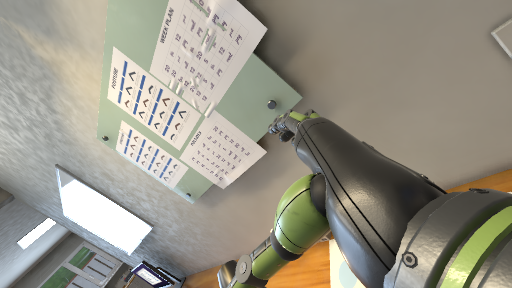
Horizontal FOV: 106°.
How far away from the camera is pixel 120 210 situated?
1312 mm

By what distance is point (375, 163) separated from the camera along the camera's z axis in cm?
8.1

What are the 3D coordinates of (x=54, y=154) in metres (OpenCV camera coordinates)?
(-1.172, 0.061, 1.135)

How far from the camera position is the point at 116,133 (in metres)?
0.78

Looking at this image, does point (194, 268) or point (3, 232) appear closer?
point (194, 268)

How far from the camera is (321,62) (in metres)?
0.43

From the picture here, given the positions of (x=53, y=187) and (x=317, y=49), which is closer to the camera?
(x=317, y=49)

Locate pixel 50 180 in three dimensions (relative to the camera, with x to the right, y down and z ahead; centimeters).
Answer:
(-148.9, 26.4, 141.4)

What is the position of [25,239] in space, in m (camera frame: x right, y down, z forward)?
(-3.985, 1.651, 3.373)

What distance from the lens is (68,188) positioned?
136.6 centimetres

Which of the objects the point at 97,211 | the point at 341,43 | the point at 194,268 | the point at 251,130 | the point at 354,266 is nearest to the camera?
the point at 354,266

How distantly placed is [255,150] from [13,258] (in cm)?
561.0

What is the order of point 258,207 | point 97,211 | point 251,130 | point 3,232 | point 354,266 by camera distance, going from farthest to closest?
point 3,232, point 97,211, point 258,207, point 251,130, point 354,266

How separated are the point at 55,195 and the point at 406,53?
92.40 inches

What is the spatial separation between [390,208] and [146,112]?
729 mm

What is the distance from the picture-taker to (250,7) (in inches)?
16.30

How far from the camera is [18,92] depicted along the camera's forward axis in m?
0.87

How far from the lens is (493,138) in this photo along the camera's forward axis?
0.42 metres

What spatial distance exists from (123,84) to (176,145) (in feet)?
0.82

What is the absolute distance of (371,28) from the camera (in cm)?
37.4

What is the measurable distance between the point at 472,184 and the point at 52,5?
48.22 inches

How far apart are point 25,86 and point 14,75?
49 millimetres

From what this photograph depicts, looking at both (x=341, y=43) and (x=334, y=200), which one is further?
(x=341, y=43)
